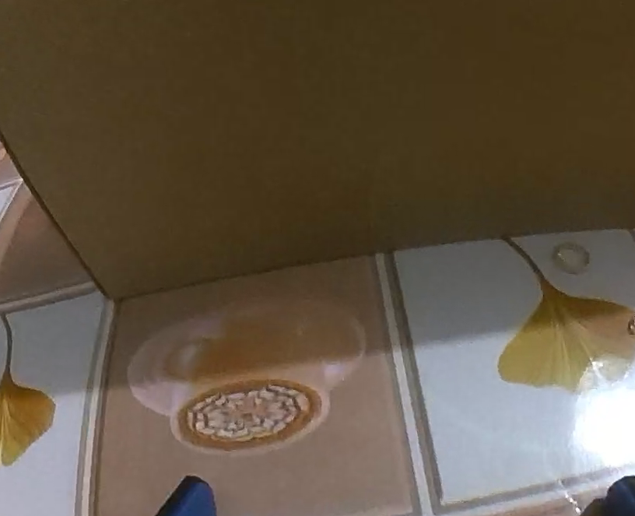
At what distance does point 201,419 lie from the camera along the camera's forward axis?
12.9cm

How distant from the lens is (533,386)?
11.8 centimetres

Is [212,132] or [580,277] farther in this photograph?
[580,277]

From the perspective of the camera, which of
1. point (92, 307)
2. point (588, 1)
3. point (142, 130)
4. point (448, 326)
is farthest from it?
point (92, 307)

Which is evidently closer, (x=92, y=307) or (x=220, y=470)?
(x=220, y=470)

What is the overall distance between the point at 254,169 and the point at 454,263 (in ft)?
0.23

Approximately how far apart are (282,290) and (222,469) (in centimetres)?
6.0

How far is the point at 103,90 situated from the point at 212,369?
8.6 centimetres

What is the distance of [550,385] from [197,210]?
0.11 meters

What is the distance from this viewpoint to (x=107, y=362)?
14.9 cm

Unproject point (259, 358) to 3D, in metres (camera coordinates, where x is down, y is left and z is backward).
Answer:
(0.029, 0.018, -0.140)

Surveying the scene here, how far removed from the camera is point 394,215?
5.74 inches

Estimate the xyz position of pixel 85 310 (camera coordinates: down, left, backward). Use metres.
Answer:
(0.016, 0.089, -0.167)

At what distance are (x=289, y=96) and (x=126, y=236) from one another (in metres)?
0.07

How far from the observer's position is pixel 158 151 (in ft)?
0.40

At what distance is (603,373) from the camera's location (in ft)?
0.38

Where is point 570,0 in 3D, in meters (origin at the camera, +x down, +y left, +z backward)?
(-0.064, -0.054, -0.089)

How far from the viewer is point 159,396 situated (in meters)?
0.14

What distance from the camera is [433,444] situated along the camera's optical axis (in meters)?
0.11

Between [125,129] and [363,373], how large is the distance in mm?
93

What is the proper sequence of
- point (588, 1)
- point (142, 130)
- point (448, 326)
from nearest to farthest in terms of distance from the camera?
point (588, 1) → point (142, 130) → point (448, 326)

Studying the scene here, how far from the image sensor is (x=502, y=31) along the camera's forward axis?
0.321 ft

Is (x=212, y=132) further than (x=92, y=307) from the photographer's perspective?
No
